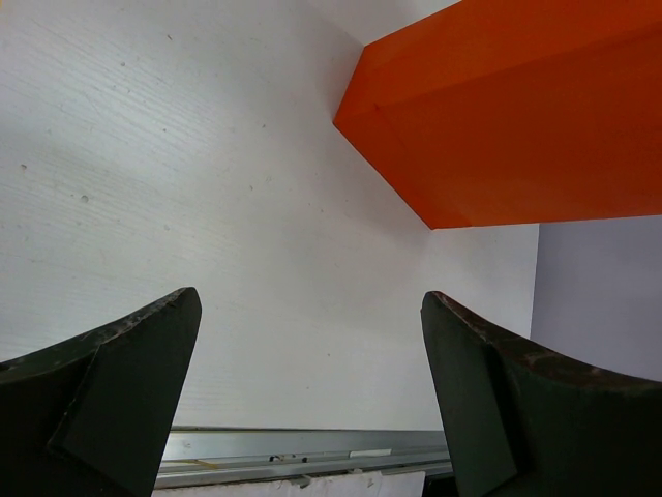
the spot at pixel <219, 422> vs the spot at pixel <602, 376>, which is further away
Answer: The spot at pixel <219, 422>
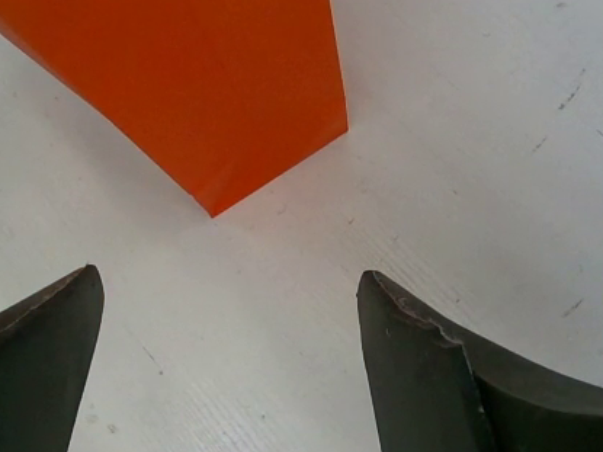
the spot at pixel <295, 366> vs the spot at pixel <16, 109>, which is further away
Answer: The spot at pixel <16, 109>
